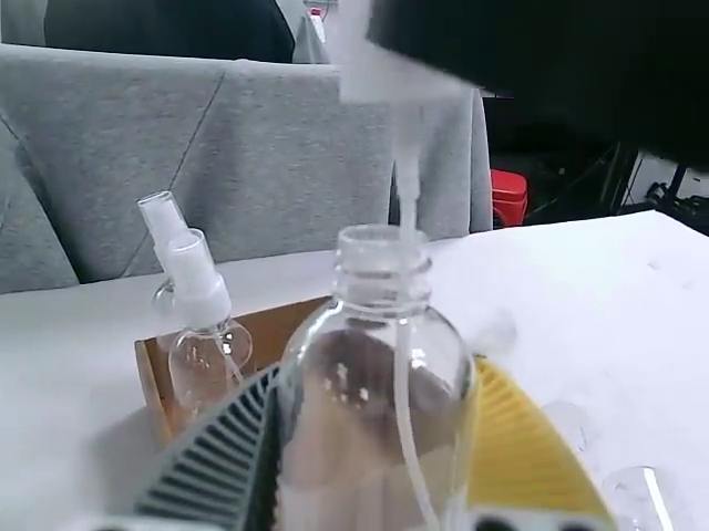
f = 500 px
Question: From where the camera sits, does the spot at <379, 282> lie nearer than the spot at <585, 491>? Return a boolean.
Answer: False

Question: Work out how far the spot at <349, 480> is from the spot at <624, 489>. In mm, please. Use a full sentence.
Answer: distance from the spot at <349, 480> to the spot at <624, 489> is roughly 266 millimeters

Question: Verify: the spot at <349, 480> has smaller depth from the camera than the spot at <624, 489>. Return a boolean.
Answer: True

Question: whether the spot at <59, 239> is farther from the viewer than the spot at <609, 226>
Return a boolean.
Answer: False

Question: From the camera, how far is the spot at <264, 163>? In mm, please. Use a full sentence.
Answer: The image puts the spot at <264, 163> at a depth of 491 millimeters.

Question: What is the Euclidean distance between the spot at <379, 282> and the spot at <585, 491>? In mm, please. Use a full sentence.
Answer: The Euclidean distance from the spot at <379, 282> to the spot at <585, 491> measures 50 millimeters.

